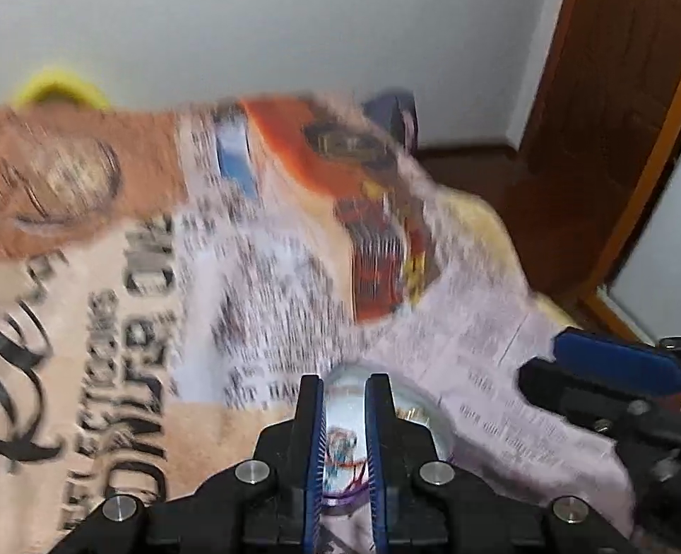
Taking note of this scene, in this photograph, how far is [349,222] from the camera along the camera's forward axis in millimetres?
487

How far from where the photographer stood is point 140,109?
3.943 feet

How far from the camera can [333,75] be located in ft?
4.80

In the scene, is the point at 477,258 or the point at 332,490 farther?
the point at 477,258

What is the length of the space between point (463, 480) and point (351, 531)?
185 mm

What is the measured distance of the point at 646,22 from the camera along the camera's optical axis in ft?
4.07

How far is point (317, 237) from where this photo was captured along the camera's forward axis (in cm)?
41.4

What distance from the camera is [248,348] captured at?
31.1cm

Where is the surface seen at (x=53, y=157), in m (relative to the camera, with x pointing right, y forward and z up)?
(-0.368, 0.452, 0.152)

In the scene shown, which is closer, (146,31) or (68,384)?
(68,384)

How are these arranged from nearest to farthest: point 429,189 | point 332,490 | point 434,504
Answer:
point 434,504 < point 332,490 < point 429,189

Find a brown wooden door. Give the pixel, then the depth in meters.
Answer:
(650,8), 1.193 meters

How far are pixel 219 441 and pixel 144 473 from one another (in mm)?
61

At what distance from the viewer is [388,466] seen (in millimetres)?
83

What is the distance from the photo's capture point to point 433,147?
6.417 feet

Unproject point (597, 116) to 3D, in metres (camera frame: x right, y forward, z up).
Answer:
(1.162, 1.626, 0.734)

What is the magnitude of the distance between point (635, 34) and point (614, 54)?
0.488 ft

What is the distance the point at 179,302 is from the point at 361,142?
0.47 meters
